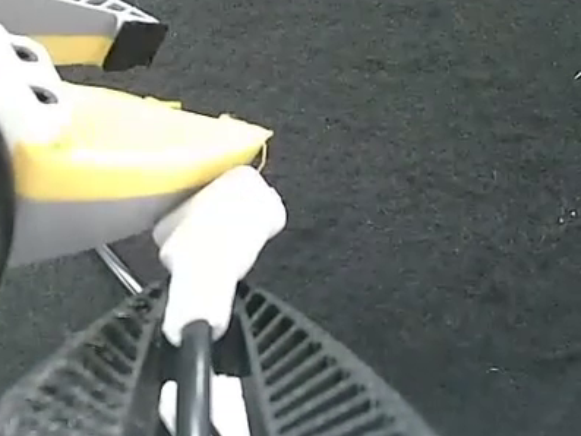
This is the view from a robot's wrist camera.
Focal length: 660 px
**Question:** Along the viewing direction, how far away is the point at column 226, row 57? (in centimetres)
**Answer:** 27cm or so.

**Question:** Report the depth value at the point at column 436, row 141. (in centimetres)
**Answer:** I'd estimate 25cm.

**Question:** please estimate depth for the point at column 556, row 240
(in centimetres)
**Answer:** Depth: 23cm.

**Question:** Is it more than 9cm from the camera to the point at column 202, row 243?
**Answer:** yes

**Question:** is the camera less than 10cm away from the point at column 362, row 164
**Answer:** no

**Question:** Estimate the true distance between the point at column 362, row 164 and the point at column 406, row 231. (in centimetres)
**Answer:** Somewhere around 3cm.

